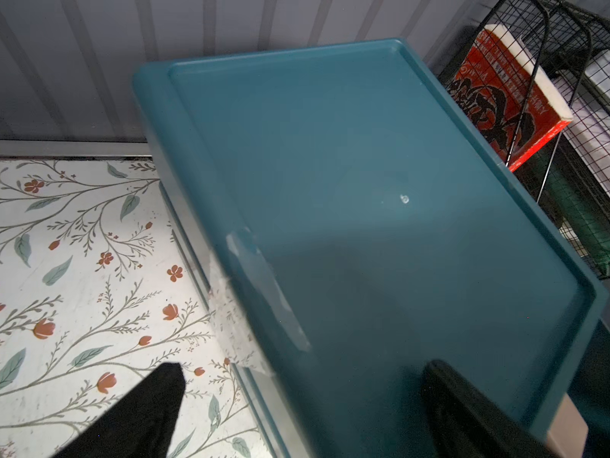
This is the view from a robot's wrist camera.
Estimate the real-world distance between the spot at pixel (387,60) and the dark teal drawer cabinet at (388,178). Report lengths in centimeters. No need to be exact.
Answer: About 10 centimeters apart.
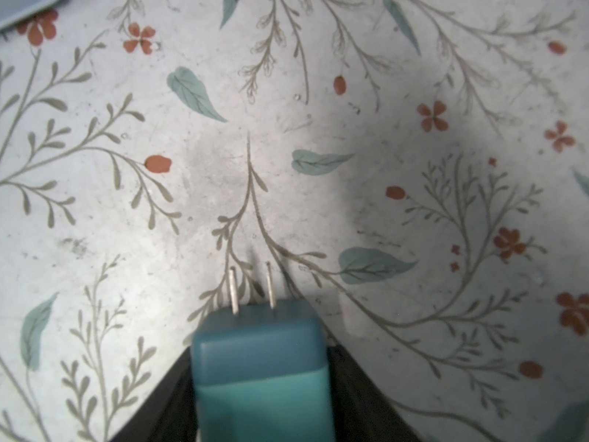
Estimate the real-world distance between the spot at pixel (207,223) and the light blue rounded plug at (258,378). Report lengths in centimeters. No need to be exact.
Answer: About 6 centimeters apart.
